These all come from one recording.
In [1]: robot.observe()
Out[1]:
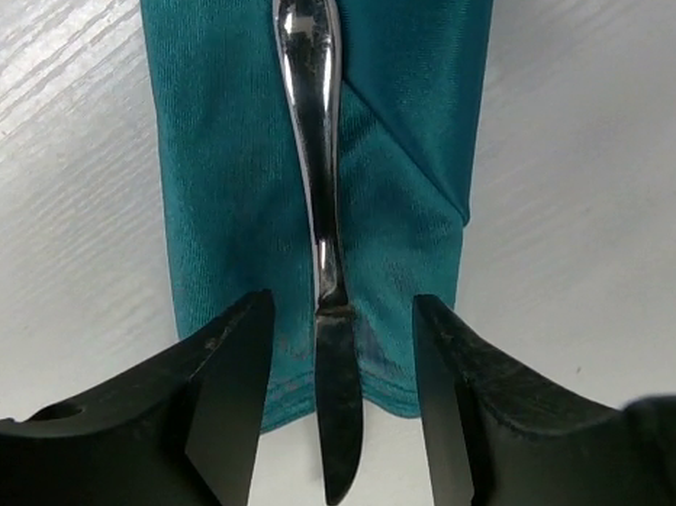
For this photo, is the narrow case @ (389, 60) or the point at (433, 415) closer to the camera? The point at (433, 415)
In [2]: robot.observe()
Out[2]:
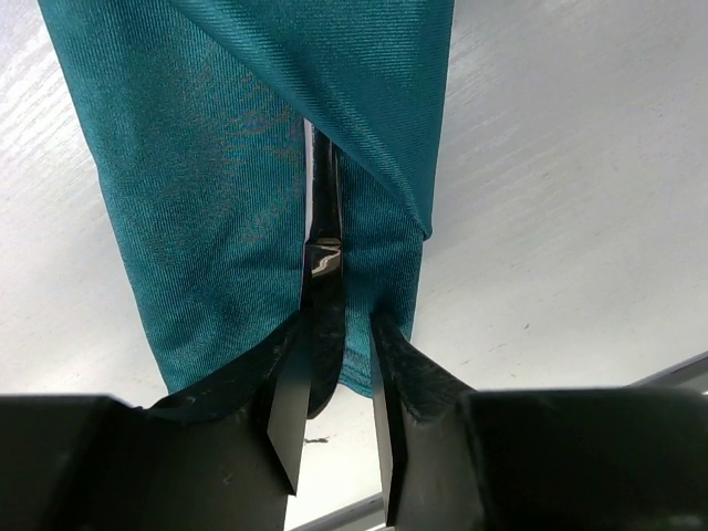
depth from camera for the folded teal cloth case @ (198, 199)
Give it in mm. 125 millimetres
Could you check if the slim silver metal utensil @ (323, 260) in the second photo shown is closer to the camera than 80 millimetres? No
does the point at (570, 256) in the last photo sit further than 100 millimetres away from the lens Yes
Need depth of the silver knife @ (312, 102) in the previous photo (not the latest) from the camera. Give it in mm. 155 millimetres
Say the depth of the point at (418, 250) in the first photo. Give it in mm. 180 millimetres
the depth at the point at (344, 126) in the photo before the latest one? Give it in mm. 161 millimetres
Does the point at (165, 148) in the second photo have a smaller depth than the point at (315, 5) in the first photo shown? Yes
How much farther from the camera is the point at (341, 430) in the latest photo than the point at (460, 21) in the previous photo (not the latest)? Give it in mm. 65 millimetres
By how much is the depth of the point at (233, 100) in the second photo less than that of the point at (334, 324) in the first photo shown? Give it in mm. 73 millimetres
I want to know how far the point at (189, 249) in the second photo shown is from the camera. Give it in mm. 132 millimetres
